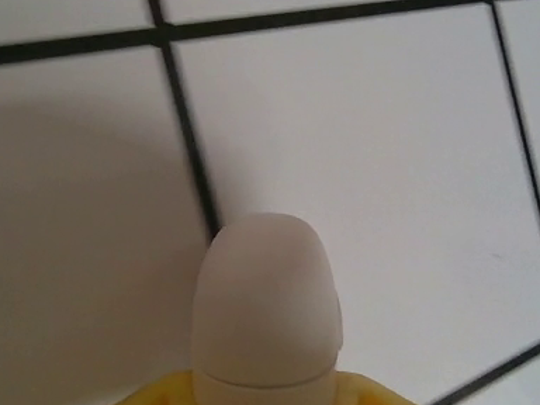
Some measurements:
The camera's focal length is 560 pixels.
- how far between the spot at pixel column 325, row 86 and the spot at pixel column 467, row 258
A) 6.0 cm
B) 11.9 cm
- A)
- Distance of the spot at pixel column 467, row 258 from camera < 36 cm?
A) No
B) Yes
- B)
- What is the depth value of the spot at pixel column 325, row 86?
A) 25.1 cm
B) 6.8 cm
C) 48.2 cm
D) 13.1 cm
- D)
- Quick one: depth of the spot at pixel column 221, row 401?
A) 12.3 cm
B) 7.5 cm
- B)
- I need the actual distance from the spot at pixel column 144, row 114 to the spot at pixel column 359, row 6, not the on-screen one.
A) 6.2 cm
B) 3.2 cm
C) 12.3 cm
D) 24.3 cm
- A)
